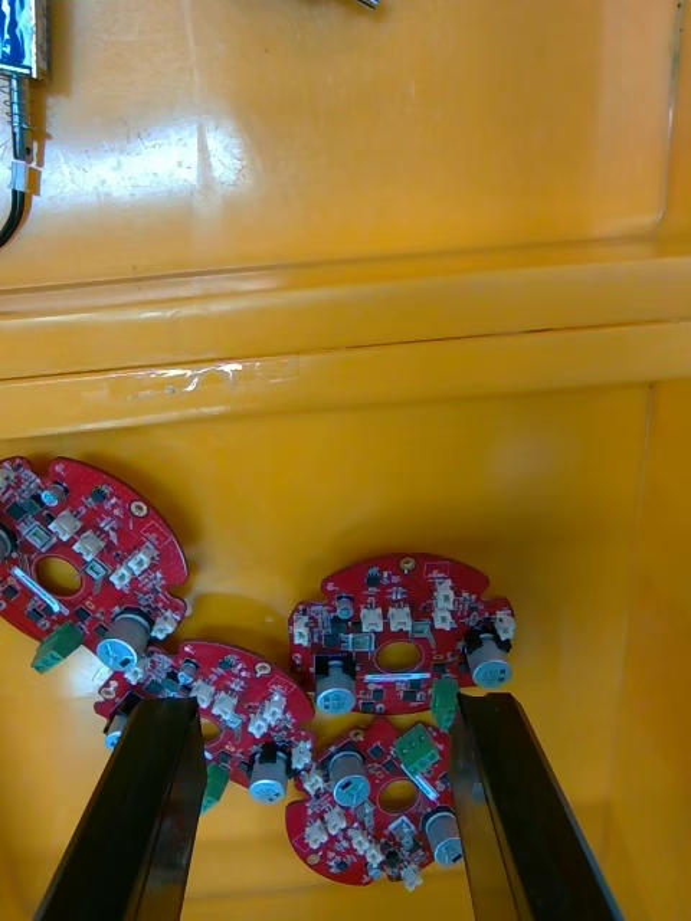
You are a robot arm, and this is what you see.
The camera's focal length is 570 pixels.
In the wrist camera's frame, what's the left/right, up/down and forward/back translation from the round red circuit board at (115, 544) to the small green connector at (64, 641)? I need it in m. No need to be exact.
0.03 meters to the left, 0.04 meters down, 0.01 meters forward

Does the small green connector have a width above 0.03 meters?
nope

